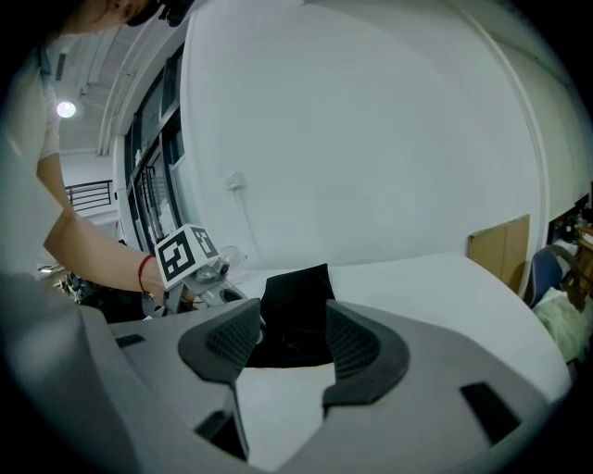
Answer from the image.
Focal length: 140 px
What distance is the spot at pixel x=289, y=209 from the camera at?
about 64.6 cm

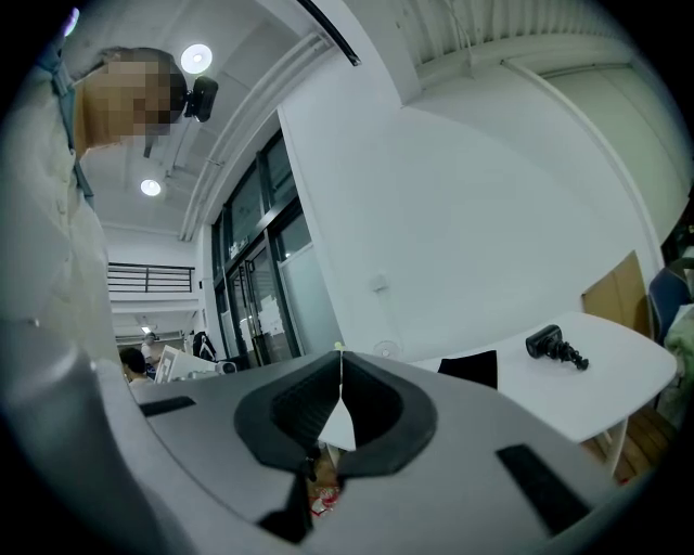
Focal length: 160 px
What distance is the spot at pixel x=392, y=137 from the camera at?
about 95.8 cm

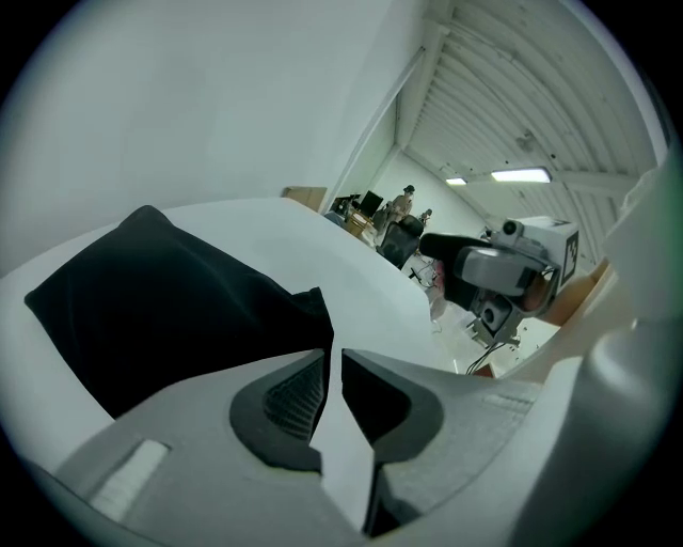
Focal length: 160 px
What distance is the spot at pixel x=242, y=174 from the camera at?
about 47.9 cm

